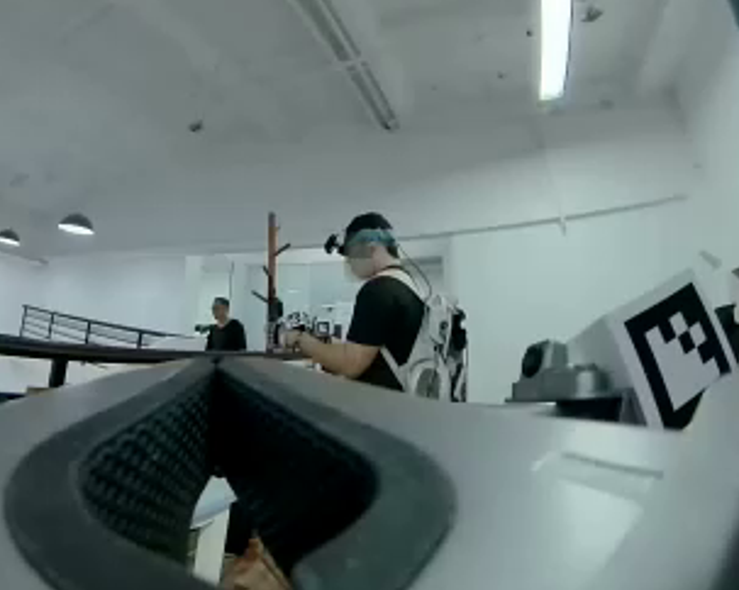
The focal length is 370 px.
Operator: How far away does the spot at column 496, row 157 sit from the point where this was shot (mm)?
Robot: The camera is 3943 mm from the spot at column 496, row 157.
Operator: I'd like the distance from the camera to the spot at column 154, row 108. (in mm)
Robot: That's 3399 mm.
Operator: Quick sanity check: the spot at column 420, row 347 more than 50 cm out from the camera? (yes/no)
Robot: yes
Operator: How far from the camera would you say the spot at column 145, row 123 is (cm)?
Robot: I'd say 365.5 cm.
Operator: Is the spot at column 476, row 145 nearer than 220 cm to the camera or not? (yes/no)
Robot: no
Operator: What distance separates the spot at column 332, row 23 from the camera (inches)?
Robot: Looks like 95.2 in.
